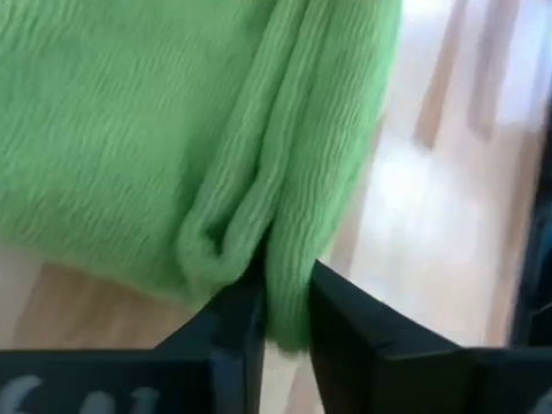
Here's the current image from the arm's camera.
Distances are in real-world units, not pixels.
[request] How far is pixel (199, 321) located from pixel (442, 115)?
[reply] 0.166 meters
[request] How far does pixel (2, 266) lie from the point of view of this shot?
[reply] 0.082 meters
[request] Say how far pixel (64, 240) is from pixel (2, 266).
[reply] 0.015 meters
